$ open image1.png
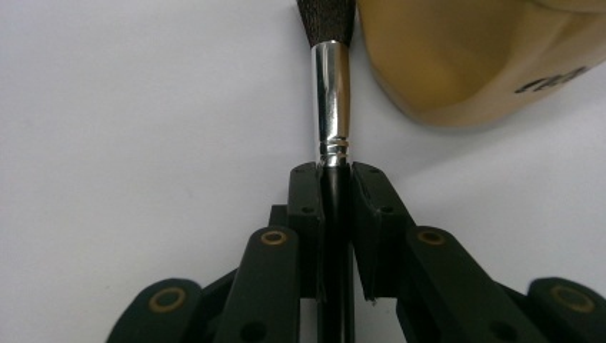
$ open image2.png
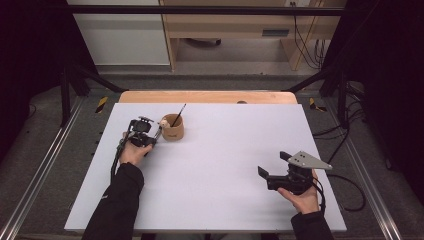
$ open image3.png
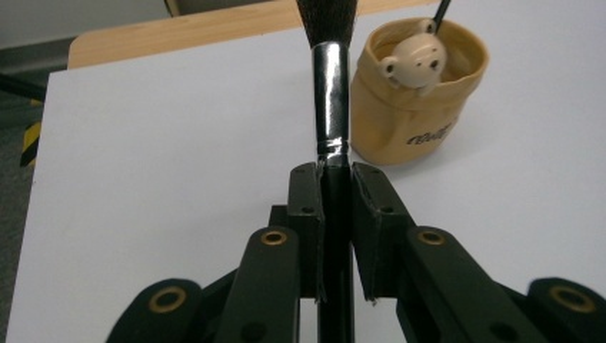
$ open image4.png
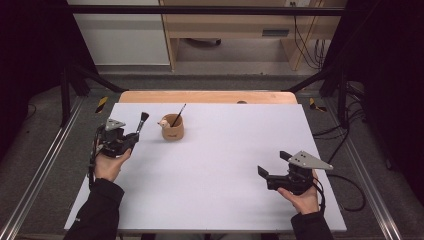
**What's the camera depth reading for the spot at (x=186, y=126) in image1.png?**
The depth is 12.0 centimetres.

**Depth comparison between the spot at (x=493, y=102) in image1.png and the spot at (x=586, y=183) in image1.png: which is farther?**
The farther one is the spot at (x=586, y=183) in image1.png.

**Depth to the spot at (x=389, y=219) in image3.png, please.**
Looks like 7.2 centimetres.

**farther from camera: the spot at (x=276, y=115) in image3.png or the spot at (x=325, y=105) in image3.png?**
Farther: the spot at (x=276, y=115) in image3.png

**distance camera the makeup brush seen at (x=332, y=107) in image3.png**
I'd say 9.2 centimetres.

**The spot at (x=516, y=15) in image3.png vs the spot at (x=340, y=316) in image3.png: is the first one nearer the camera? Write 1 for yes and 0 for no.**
0

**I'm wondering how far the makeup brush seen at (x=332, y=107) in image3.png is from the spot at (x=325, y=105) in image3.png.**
About 0.2 centimetres apart.

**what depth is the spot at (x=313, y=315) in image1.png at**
The camera is 9.2 centimetres from the spot at (x=313, y=315) in image1.png.

